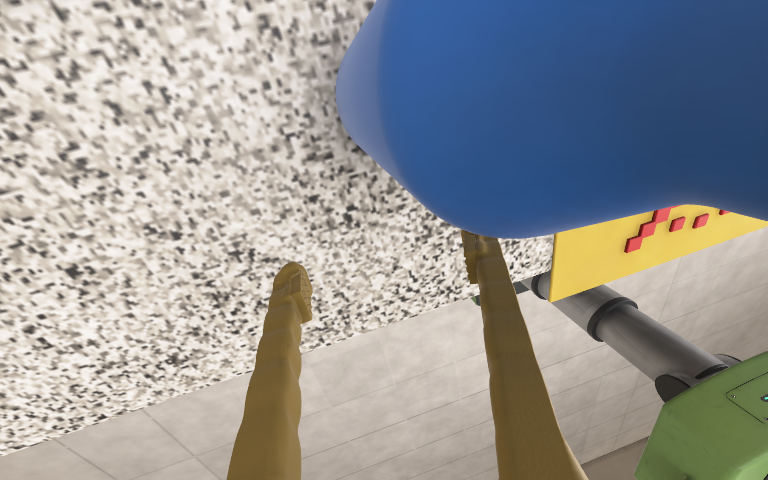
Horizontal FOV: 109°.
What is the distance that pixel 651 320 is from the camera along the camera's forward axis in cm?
66.9

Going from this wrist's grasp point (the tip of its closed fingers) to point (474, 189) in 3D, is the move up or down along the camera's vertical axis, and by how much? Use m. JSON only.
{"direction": "up", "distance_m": 0.022}

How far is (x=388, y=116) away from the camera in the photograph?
0.200 feet

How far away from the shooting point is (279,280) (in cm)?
15.6

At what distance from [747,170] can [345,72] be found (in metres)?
0.130

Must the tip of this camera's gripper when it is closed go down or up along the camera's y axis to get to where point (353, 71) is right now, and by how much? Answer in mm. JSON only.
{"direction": "up", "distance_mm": 71}

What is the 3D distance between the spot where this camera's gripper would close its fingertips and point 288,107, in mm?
119

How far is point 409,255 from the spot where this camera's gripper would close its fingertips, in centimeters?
8.7

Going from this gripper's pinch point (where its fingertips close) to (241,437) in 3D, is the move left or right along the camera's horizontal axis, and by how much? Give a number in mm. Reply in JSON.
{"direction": "left", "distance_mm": 35}

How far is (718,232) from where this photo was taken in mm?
338

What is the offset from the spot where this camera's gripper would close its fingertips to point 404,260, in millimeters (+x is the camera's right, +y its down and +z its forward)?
(19, 8, 84)

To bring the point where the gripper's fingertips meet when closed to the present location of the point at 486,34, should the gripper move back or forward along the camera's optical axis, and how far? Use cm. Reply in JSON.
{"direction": "back", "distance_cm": 13.1}

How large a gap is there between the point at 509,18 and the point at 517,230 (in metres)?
0.043

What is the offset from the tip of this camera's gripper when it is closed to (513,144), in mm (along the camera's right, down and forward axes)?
(21, -27, -128)

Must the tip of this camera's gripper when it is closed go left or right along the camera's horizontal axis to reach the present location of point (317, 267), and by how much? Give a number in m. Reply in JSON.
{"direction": "left", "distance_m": 0.058}

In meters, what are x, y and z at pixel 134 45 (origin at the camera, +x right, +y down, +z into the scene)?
(-0.140, -0.109, 0.154)

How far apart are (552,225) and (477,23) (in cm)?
4.2

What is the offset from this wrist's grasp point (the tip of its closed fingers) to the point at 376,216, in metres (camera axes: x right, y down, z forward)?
(-0.007, -0.031, 0.059)

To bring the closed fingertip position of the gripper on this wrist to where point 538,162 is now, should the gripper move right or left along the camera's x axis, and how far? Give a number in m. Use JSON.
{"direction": "right", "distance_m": 0.025}

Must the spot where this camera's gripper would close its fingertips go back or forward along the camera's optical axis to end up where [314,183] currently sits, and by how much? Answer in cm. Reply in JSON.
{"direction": "forward", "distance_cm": 3.6}
